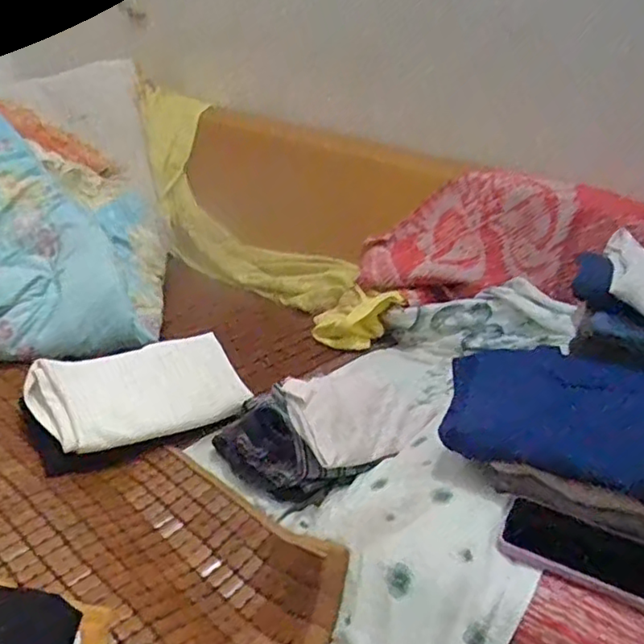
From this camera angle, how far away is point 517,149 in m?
1.180

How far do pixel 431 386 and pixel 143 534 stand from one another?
18.64 inches

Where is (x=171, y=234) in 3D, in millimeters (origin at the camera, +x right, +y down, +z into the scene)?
(-369, -214, 1526)

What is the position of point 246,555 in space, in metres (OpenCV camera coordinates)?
(-0.079, 0.245, 0.650)

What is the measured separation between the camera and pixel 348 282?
1.224 metres

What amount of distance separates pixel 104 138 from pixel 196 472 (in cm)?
115.4

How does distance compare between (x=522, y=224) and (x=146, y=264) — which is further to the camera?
(x=146, y=264)

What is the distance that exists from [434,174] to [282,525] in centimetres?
84.2

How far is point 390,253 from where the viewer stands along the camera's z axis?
116.9 centimetres

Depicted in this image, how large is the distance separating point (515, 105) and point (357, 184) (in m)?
0.468

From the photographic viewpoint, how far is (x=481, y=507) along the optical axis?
579 millimetres

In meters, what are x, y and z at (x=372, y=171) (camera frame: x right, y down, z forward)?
(0.116, -0.347, 1.427)

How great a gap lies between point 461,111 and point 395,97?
0.204 meters

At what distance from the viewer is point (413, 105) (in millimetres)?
1371

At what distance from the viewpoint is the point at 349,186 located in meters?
1.502

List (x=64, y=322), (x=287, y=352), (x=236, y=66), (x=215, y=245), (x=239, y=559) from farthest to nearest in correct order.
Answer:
(x=236, y=66) → (x=215, y=245) → (x=287, y=352) → (x=64, y=322) → (x=239, y=559)

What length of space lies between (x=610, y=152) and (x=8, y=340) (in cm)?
94.7

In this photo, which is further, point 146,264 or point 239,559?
point 146,264

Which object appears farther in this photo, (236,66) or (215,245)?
(236,66)

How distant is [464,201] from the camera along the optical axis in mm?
1143

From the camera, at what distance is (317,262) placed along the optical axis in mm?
1296

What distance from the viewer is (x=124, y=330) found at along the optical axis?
1001 mm

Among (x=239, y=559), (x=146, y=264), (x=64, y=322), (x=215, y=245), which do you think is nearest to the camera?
(x=239, y=559)
